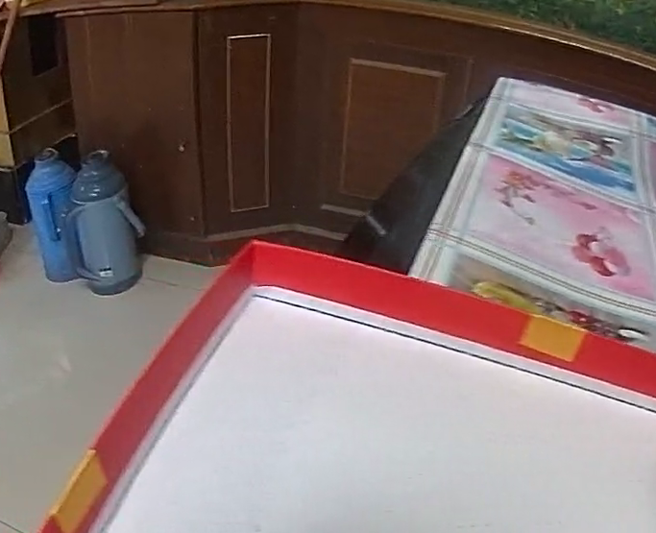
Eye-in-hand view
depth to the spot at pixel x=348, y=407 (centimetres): 22
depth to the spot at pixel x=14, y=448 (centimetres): 114
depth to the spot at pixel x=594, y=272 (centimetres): 34
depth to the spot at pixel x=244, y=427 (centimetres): 21
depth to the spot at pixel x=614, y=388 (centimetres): 23
